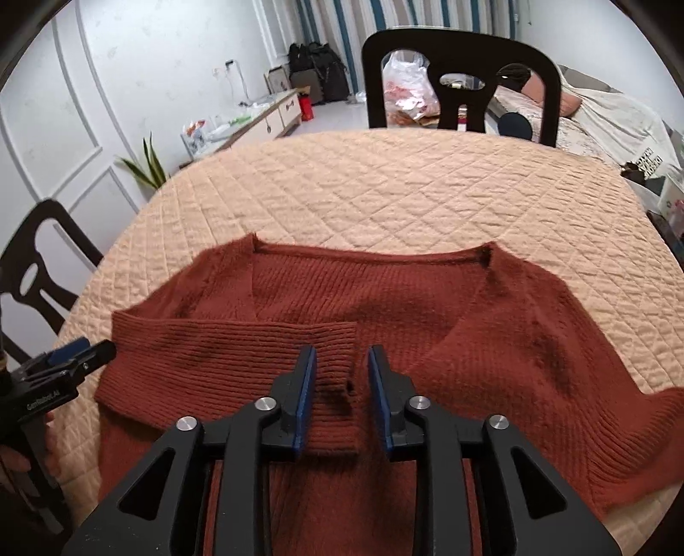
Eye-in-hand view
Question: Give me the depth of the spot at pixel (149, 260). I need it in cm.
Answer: 24.3 cm

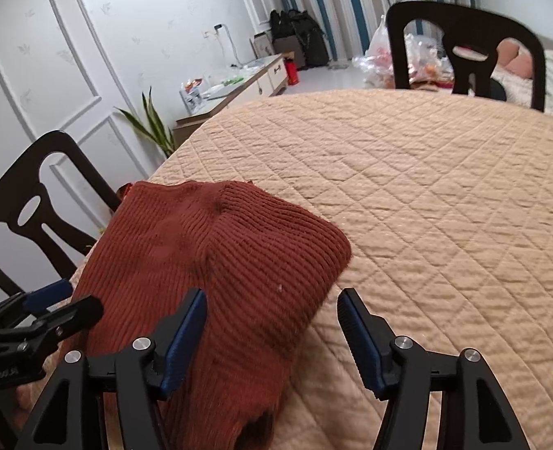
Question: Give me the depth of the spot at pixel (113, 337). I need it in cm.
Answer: 11.5 cm

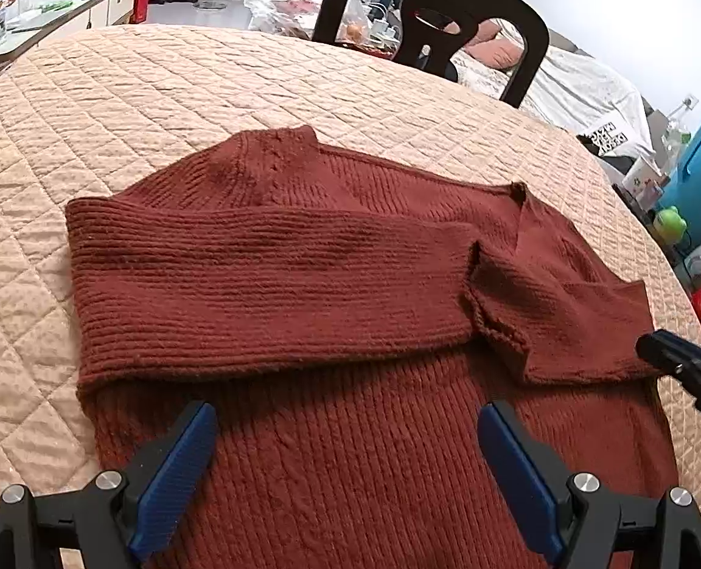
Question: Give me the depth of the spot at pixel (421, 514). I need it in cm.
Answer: 11.7 cm

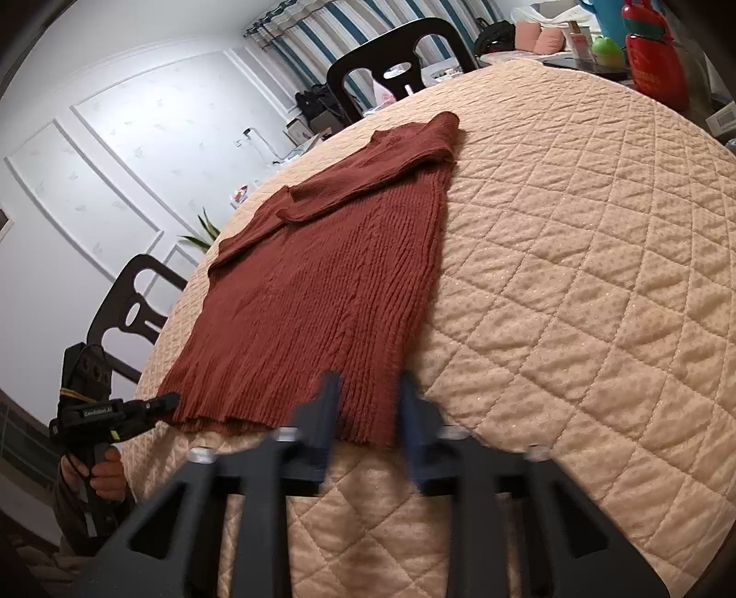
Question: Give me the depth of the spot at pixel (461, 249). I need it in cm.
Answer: 15.2 cm

